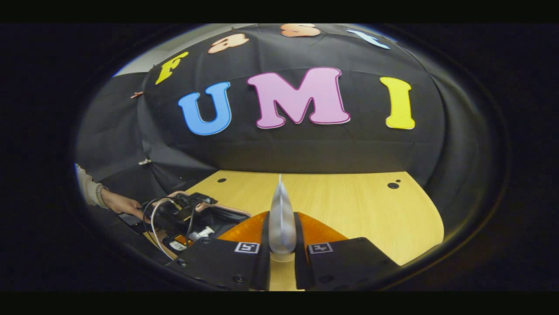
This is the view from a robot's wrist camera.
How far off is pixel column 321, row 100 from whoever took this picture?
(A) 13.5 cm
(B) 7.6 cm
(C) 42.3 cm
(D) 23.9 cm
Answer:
(C)
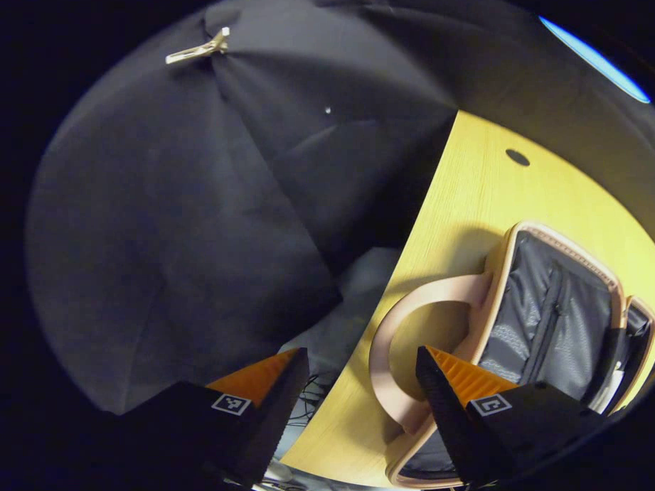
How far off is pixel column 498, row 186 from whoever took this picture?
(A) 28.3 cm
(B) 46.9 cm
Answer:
(A)
